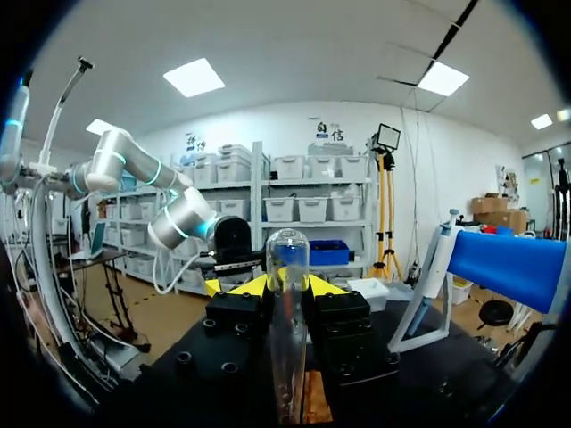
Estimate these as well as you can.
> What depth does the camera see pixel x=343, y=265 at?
About 1.684 m from the camera.
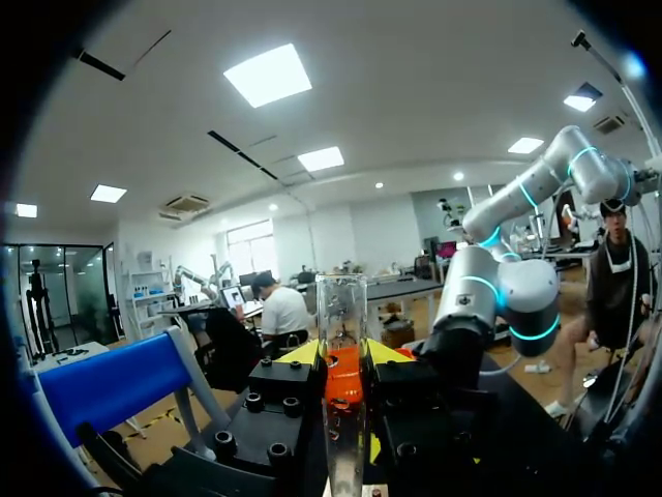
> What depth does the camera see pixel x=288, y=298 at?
About 1.751 m from the camera.
